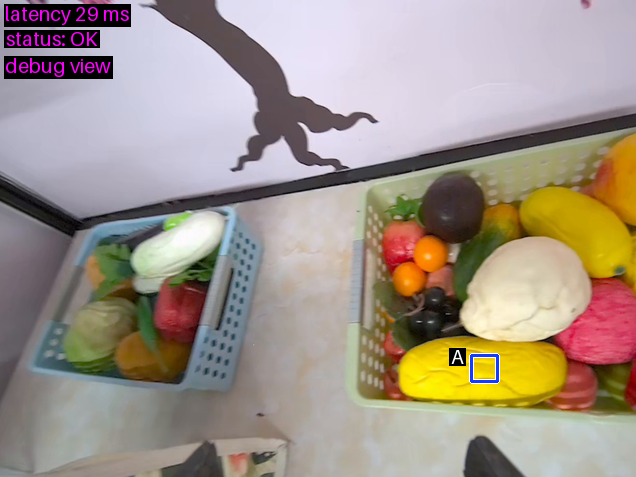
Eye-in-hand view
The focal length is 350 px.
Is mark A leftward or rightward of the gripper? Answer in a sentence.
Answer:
I'd say right.
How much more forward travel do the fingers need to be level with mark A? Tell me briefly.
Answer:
About 13.2cm.
